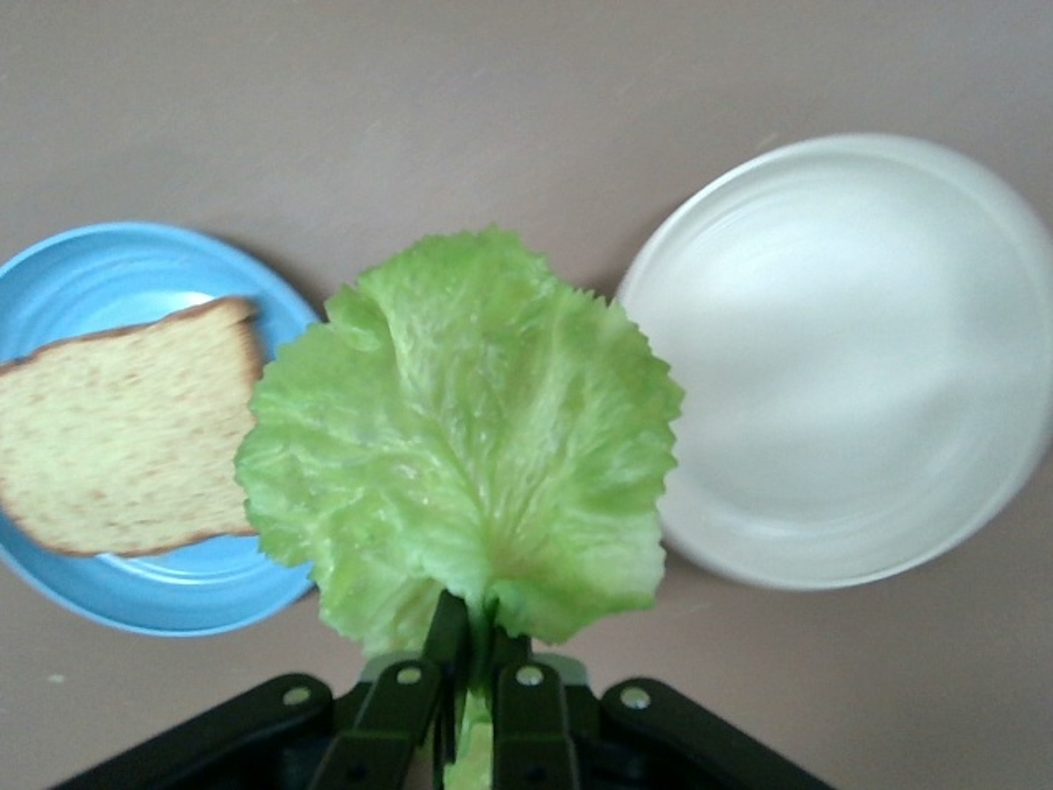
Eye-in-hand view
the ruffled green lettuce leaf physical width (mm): 107
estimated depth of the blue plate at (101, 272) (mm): 296
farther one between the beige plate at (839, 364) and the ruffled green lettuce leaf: beige plate
